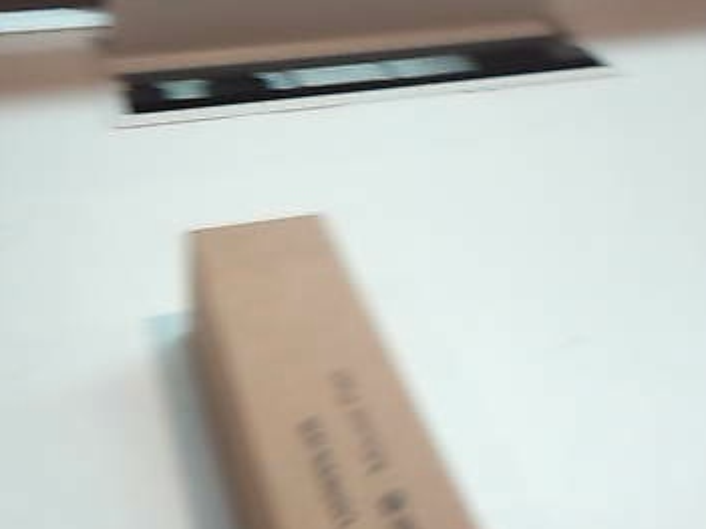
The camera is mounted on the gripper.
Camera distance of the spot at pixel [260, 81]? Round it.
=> 67 cm
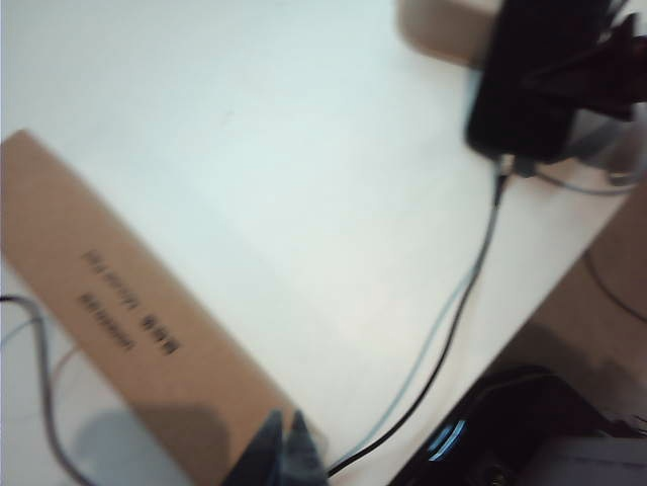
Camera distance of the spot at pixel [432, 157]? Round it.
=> 40 cm
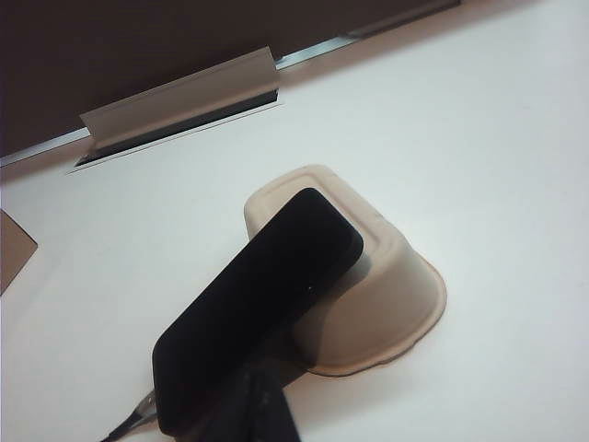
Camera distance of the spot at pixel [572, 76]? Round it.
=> 42 cm
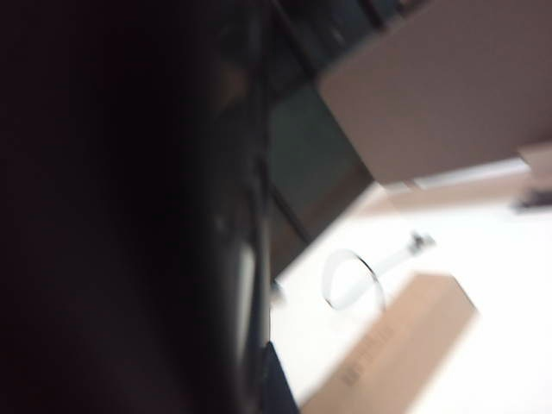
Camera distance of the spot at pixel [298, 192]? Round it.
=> 351 cm
